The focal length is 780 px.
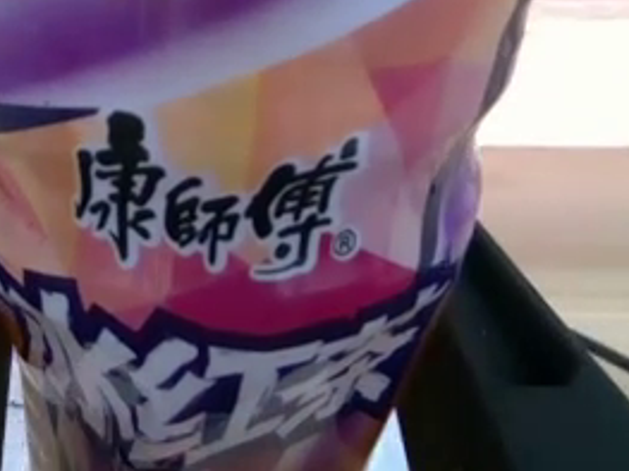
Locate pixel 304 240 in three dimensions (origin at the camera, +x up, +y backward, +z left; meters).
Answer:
(0.000, -0.074, 0.001)

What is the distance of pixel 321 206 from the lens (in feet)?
0.239

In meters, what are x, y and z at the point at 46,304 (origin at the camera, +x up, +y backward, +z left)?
(-0.007, -0.077, 0.027)

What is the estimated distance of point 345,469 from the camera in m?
0.101

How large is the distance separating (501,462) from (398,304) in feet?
0.056

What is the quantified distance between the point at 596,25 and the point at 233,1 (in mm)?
466

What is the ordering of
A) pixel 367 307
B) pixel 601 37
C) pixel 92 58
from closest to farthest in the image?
1. pixel 92 58
2. pixel 367 307
3. pixel 601 37

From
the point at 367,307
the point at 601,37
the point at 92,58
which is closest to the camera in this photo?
the point at 92,58

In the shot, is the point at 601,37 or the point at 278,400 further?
the point at 601,37

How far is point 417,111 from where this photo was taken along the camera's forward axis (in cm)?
7.2

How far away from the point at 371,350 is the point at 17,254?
3.8cm

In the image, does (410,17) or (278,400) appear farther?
(278,400)

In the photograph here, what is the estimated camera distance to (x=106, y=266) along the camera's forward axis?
2.87 inches

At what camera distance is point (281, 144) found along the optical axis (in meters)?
0.068

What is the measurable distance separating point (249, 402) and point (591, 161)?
0.468 m

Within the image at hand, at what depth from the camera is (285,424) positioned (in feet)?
0.294

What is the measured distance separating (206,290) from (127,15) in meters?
0.028

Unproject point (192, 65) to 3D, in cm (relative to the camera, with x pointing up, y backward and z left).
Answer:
(1.4, -6.2, 1.0)

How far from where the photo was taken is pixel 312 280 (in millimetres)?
77

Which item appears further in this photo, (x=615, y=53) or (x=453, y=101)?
(x=615, y=53)

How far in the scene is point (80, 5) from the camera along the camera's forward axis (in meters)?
0.059

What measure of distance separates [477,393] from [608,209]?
1.444ft

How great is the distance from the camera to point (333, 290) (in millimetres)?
79
